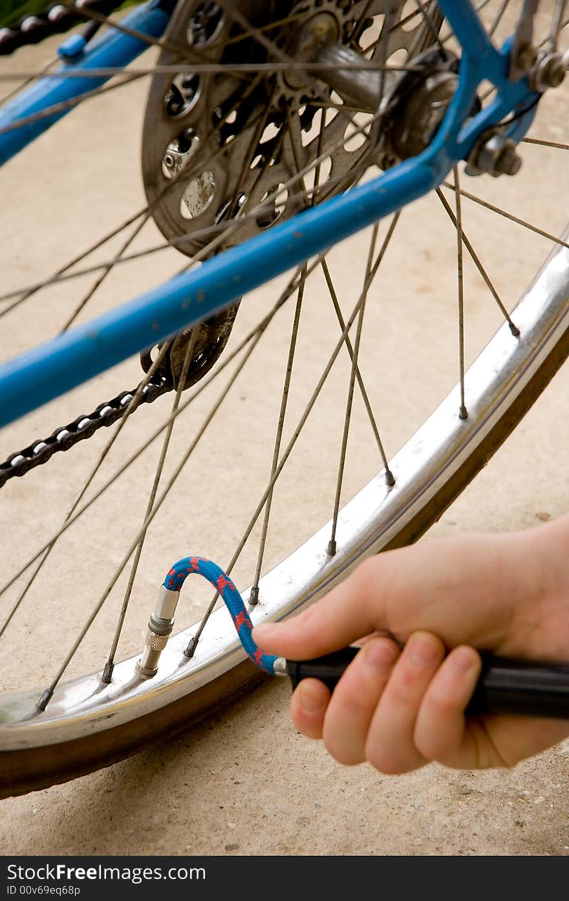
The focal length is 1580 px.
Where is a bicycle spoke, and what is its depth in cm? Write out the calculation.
Location: (277, 469)
Endpoints: (187, 657), (396, 213)
Size in pixels = sqrt((396 - 187)^2 + (657 - 213)^2) = 491 px
Actual size: about 23.1 cm
Depth = focal length * actual size / size in pixels = 1580 * 23.1 / 491 = 74.3 cm
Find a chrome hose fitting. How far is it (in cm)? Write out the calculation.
Location: (158, 632)
Endpoints: (143, 678), (170, 590)
Size in pixels = sqrt((170 - 143)^2 + (678 - 590)^2) = 92 px
Actual size: about 4.0 cm
Depth = focal length * actual size / size in pixels = 1580 * 4.0 / 92 = 68.7 cm
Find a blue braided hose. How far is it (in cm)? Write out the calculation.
Location: (229, 600)
Endpoints: (183, 557), (273, 674)
Size in pixels = sqrt((273 - 183)^2 + (674 - 557)^2) = 148 px
Actual size: about 5.9 cm
Depth = focal length * actual size / size in pixels = 1580 * 5.9 / 148 = 63.0 cm
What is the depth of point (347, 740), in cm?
59.0
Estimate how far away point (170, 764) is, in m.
0.75
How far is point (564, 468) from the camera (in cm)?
94.5
